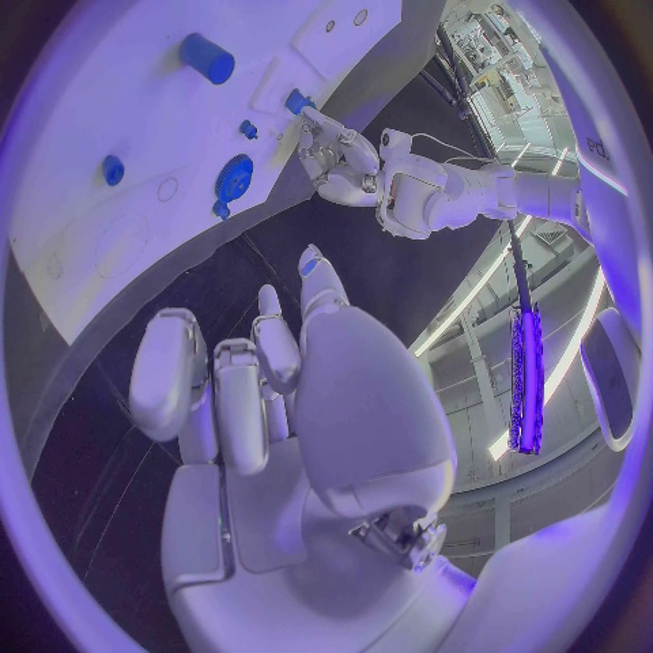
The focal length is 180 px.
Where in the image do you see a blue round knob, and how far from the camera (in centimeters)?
(231, 178), 18.4 centimeters

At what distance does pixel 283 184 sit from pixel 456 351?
2.955 m

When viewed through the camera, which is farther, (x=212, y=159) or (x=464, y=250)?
(x=464, y=250)

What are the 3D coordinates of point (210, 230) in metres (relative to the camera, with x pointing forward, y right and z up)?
(0.255, -0.182, 0.126)

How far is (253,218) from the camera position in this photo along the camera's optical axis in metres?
0.390

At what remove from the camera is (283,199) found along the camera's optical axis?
467 millimetres

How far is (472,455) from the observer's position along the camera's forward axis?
1.869 metres

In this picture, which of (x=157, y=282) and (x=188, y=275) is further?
(x=188, y=275)

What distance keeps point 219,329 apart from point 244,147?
2.166ft

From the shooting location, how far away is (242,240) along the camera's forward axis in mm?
854

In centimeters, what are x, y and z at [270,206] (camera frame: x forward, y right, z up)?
(41.9, -12.9, 24.5)

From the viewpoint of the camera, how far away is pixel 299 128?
0.241 m

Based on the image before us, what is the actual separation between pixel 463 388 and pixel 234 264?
3098mm

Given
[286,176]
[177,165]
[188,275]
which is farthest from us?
[188,275]

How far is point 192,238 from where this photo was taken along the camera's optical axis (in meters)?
0.223

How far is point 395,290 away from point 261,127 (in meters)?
1.077

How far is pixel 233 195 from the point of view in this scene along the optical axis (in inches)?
8.15

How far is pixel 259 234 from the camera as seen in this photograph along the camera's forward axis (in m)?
0.897
